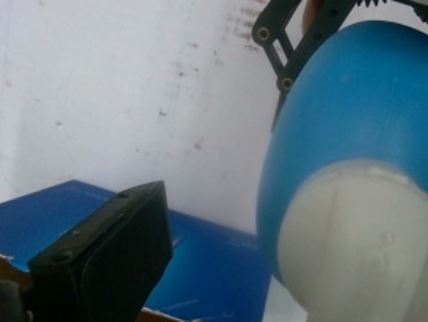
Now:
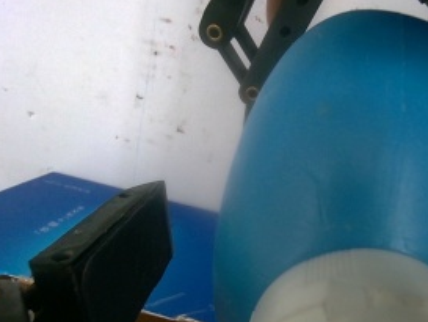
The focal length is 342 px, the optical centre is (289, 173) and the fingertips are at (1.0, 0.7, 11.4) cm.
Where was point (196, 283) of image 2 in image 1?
[209, 291]
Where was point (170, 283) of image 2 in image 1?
[185, 289]
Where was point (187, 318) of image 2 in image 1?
out of view
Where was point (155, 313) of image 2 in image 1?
[172, 316]
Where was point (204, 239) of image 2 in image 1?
[216, 251]
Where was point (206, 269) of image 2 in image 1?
[218, 279]
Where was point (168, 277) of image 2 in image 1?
[183, 283]
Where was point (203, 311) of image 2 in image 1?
[216, 318]
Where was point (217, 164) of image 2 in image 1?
[231, 180]
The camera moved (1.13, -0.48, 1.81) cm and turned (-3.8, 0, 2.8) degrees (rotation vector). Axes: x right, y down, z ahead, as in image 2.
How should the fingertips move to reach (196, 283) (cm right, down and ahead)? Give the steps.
In image 1: (209, 291)
Lens distortion: small
Without the rotation = (209, 291) rotated by (3.8, 0, -2.8) degrees = (216, 270)
Disparity in x = 216 - 196 = 20 px
Pixels from centre = 216 - 289 = -73 px
Depth = (focal length * move right - pixels from centre * move ahead) / disparity = (342 * 1.13 - (-73) * 1.81) / 20 = (386.46 - (-132.13)) / 20 = 518.59 / 20 = 25.9 cm
Right of the camera = (x - centre x) * depth / focal length = (196 - 289) * 25.9 / 342 = -7.0 cm
Down from the camera = (y - centre y) * depth / focal length = (283 - 173) * 25.9 / 342 = 8.3 cm
From the fingertips = (right, down, depth) - fingertips = (-7.0, 8.3, 25.9) - (1.0, 0.7, 11.4) = (-8.0, 7.6, 14.5) cm
Between the fingers? no
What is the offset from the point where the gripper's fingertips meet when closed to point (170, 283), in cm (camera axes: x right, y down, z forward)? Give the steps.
In image 1: (185, 289)
Lens distortion: small
Without the rotation = (185, 289) rotated by (3.8, 0, -2.8) degrees = (192, 269)
Disparity in x = 192 - 170 = 22 px
Pixels from centre = 192 - 289 = -97 px
Depth = (focal length * move right - pixels from centre * move ahead) / disparity = (342 * 1.13 - (-97) * 1.81) / 22 = (386.46 - (-175.57)) / 22 = 562.03 / 22 = 25.5 cm
Right of the camera = (x - centre x) * depth / focal length = (170 - 289) * 25.5 / 342 = -8.9 cm
Down from the camera = (y - centre y) * depth / focal length = (283 - 173) * 25.5 / 342 = 8.2 cm
From the fingertips = (right, down, depth) - fingertips = (-8.9, 8.2, 25.5) - (1.0, 0.7, 11.4) = (-9.9, 7.5, 14.1) cm
Between the fingers? no
